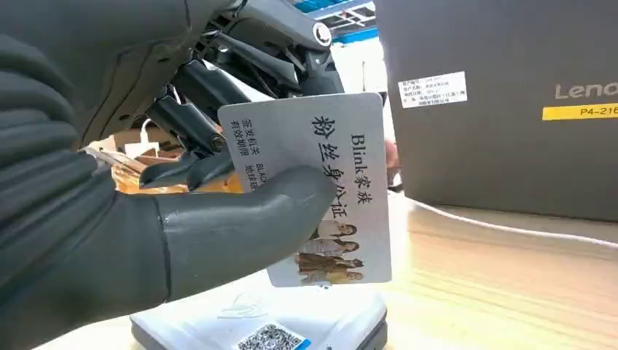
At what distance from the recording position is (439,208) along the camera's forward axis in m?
0.343

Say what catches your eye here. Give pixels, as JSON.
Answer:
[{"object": "sensor", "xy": [291, 327]}, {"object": "white card", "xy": [342, 146]}]
